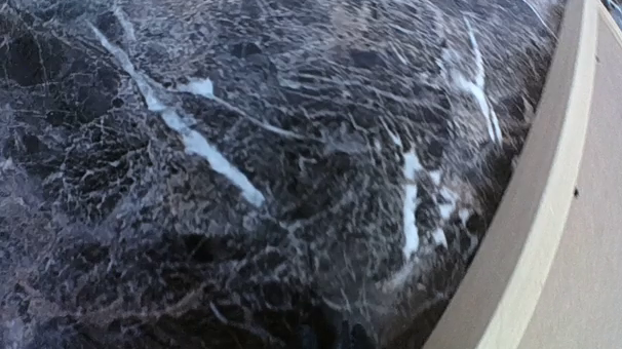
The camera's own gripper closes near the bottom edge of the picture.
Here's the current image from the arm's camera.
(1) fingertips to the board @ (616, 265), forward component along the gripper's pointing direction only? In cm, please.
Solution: approx. 3.9 centimetres
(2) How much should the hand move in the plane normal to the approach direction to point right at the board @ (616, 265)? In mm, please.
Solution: 159 millimetres right; 25 millimetres down
